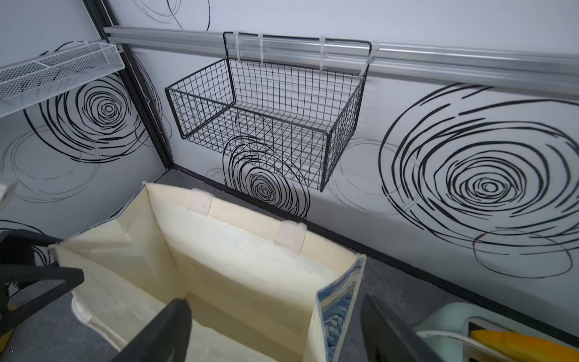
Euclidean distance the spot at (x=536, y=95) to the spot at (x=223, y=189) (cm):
70.7
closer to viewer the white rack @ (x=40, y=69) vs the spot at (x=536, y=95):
spot at (x=536, y=95)
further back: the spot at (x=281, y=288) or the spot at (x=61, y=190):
spot at (x=61, y=190)
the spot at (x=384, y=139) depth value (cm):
42.4
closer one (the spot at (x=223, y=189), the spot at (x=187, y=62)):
spot at (x=187, y=62)
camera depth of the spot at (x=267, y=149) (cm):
58.5
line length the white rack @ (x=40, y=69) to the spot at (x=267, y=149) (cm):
53.4
